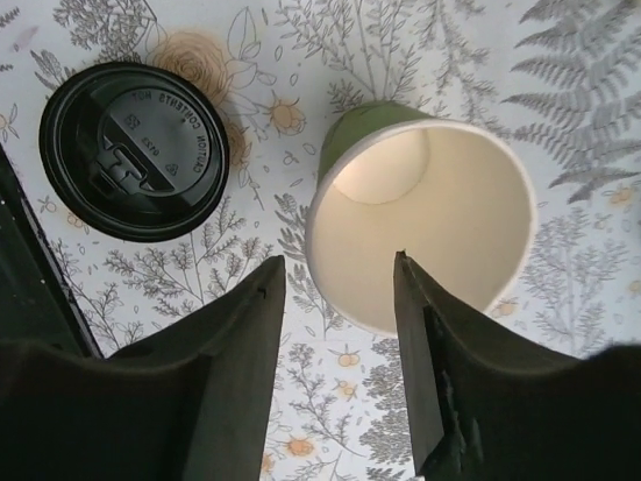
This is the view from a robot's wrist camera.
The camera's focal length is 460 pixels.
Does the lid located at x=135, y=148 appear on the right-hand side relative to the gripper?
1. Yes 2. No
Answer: 2
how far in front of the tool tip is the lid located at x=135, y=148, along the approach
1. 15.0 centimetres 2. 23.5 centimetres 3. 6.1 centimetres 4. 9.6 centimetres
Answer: 4
